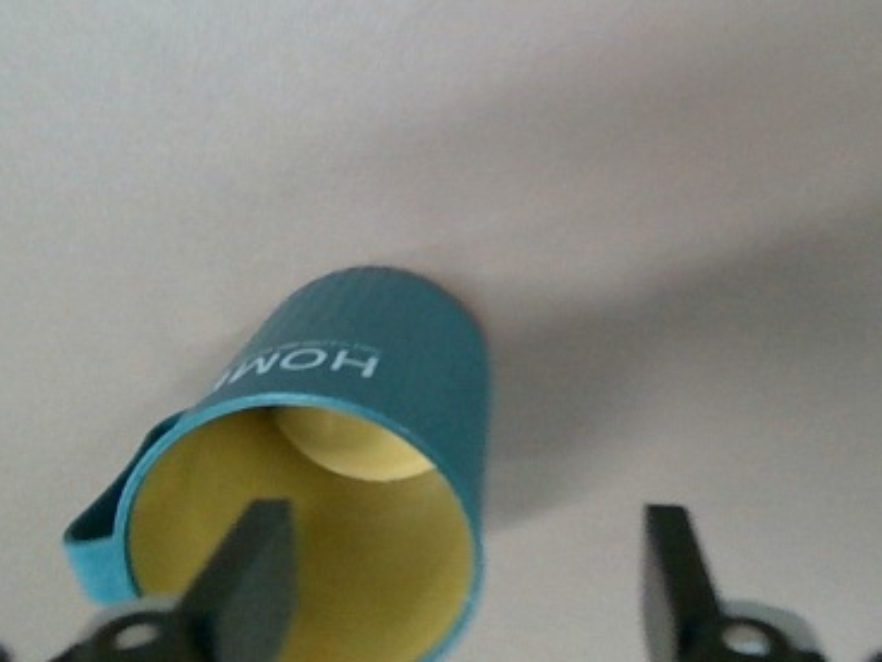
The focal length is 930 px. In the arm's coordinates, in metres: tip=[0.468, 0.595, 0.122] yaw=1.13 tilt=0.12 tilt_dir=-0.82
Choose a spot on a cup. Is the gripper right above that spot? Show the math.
Cup: pixel (397, 467)
Going straight down, the gripper lands at: (513, 310)
Offset right in the picture ≈ -0.036 m
Offset up in the picture ≈ -0.046 m
Picture right, in the arm's axes = (cos(yaw), sin(yaw)) = (cos(1.13), sin(1.13)) = (0.427, 0.904)
Picture up, in the arm's axes = (-sin(yaw), cos(yaw)) = (-0.904, 0.427)
Move = offset right · picture right + offset up · picture up = -0.036 · (0.427, 0.904) + (-0.046) · (-0.904, 0.427) = (0.026, -0.052) m
Goal = tip + move = (0.468, 0.595) + (0.026, -0.052) = (0.494, 0.543) m
Distance to move = √(0.026² + (-0.052)²) = 0.058 m
Lined up (within 0.02 m)? 0.058 ≥ 0.02, so no
